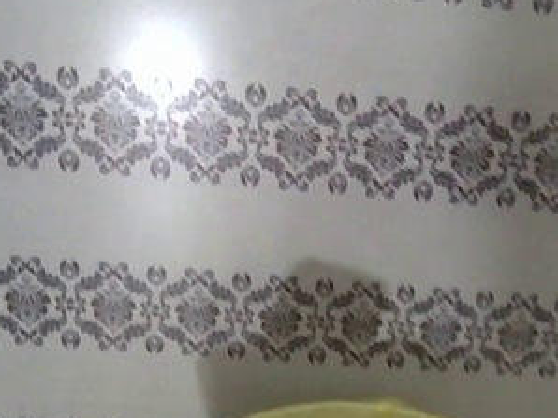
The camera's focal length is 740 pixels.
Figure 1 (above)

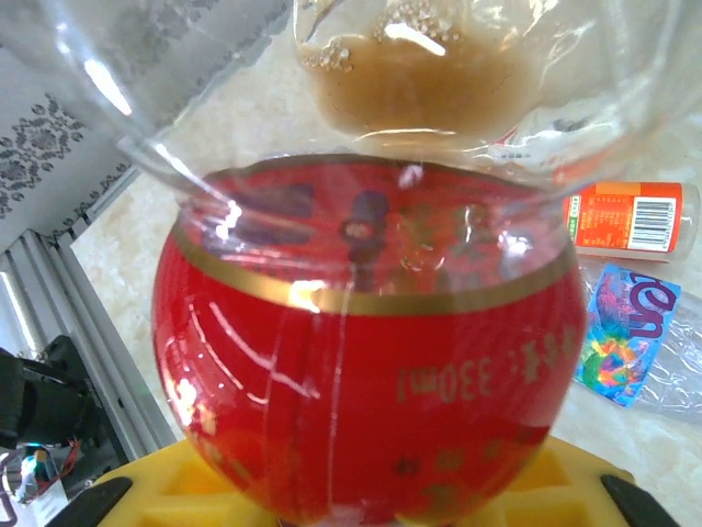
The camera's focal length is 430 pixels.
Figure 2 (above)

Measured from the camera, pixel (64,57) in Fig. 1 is 18.9 inches away.
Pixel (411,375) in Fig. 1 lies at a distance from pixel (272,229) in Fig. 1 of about 6.3 inches.
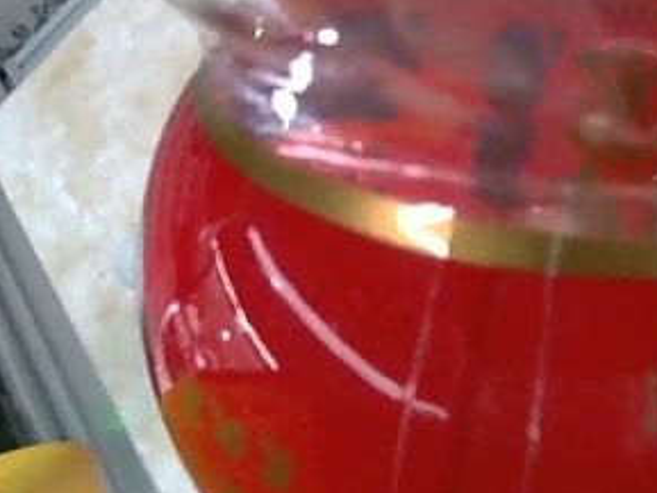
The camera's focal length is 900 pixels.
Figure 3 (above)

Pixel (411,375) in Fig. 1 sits 21.9 inches from the camera.
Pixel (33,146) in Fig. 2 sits 22.6 inches from the camera.
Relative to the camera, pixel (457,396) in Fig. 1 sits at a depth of 22.2 inches.
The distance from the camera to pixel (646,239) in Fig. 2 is 11.6 inches.
